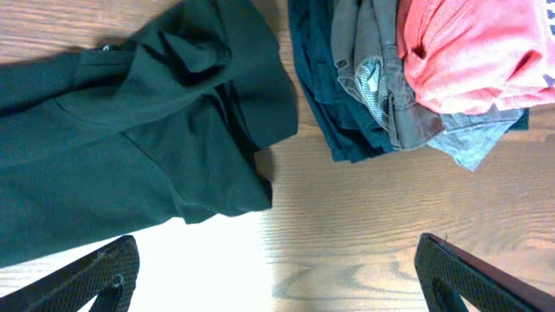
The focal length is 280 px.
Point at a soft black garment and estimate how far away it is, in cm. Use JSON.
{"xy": [140, 120], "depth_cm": 23.9}
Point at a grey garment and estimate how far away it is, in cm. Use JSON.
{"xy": [471, 135], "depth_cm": 29.6}
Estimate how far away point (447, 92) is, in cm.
23.7
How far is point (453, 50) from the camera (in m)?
0.216
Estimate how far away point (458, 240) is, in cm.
42.5
